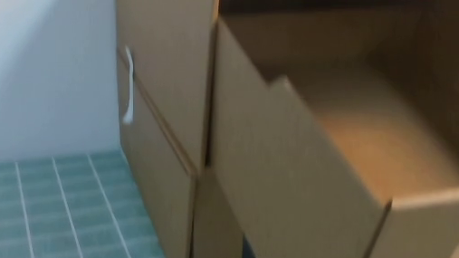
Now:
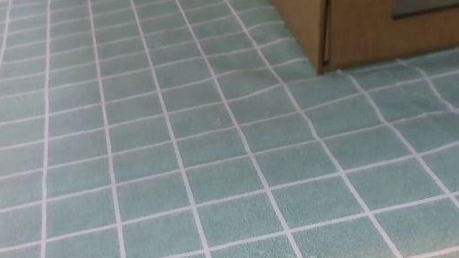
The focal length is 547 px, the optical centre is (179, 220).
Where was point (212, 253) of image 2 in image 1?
out of view
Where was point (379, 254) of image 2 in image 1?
out of view
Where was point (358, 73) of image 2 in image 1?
out of view
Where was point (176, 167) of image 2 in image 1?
out of view
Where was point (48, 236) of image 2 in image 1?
out of view
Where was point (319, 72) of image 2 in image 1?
out of view
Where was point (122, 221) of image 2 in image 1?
out of view
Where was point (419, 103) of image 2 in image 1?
out of view
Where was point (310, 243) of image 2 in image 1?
out of view
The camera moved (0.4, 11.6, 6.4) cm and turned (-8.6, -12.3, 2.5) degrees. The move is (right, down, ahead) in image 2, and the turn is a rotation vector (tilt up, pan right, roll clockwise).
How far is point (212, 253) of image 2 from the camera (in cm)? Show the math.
Match in image 1: out of view, so can't triangulate
Depth by eye ≈ 30.8 cm
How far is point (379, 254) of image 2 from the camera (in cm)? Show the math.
Match in image 1: out of view, so can't triangulate
Depth by eye ≈ 29.0 cm
